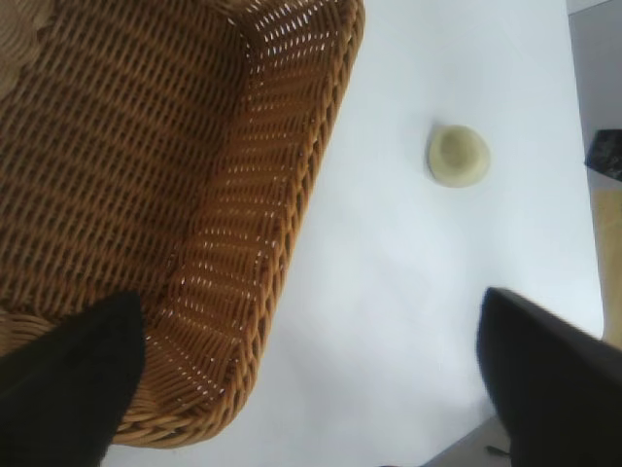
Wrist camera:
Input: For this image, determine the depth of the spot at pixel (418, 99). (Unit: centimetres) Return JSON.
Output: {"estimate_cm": 46.5}
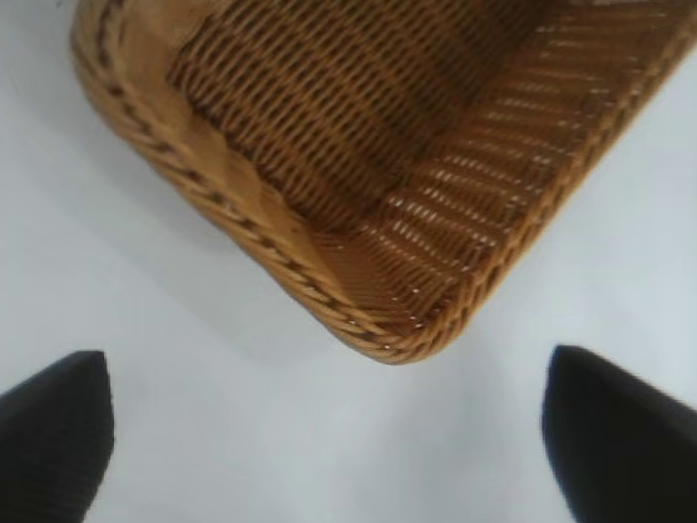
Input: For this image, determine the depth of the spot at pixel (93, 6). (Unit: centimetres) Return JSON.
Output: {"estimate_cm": 19.7}
